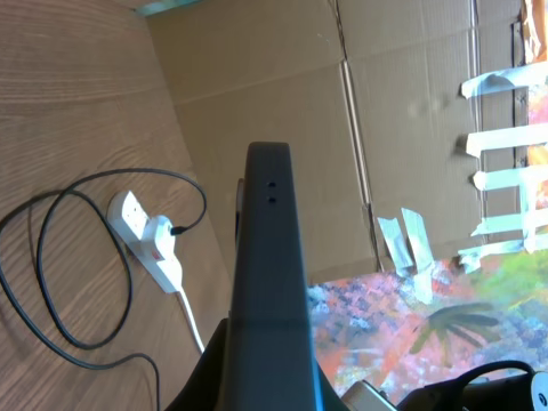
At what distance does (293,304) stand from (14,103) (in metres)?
0.433

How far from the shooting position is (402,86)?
92.8 cm

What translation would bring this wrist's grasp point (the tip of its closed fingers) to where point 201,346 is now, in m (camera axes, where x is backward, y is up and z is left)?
(-0.640, -0.248, 0.141)

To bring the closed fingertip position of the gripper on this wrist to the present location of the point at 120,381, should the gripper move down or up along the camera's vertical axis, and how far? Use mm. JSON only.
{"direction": "down", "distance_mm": 186}

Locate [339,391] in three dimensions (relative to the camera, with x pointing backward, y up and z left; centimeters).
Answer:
(-128.5, -64.3, -22.7)

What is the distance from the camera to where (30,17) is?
438mm

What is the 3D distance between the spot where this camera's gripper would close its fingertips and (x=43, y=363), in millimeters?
347

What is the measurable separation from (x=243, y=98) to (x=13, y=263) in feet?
2.323

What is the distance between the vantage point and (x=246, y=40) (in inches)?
35.24

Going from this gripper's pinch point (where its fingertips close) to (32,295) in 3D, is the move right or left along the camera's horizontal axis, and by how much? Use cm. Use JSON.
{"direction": "left", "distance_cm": 22.8}

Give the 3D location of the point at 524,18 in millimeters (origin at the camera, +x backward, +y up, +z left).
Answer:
(-875, 435, -584)

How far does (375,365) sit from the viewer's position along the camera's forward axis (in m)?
1.249

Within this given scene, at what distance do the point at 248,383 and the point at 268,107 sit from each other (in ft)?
3.047

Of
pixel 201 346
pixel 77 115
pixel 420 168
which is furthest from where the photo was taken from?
pixel 420 168

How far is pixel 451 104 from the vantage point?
94.2cm

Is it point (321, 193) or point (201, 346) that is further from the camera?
point (321, 193)

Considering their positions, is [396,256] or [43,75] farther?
[396,256]

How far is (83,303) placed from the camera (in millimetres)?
421

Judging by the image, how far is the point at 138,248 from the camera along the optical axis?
549 mm

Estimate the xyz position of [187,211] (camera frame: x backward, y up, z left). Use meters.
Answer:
(-0.855, -0.015, 0.200)

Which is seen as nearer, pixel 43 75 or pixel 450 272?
pixel 43 75

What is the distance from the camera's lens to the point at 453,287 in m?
1.137

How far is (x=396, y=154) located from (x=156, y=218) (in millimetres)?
674

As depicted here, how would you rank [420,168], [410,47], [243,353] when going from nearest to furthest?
[243,353] < [410,47] < [420,168]

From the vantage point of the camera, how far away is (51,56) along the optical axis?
46.5cm

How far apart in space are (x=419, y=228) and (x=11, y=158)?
38.66 inches

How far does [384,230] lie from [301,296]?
3.406 feet
